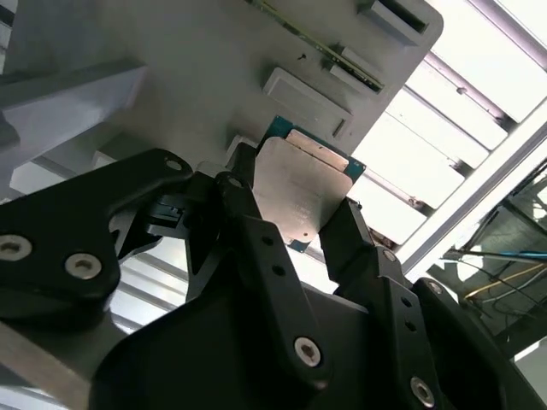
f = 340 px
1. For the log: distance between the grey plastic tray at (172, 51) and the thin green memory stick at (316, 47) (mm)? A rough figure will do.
87 mm
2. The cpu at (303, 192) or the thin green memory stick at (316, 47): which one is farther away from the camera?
the thin green memory stick
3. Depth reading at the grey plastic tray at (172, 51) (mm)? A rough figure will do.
203 mm
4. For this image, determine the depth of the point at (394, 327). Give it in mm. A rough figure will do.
82 mm
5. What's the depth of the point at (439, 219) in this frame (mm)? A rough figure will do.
264 mm
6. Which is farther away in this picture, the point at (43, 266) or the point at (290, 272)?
the point at (290, 272)
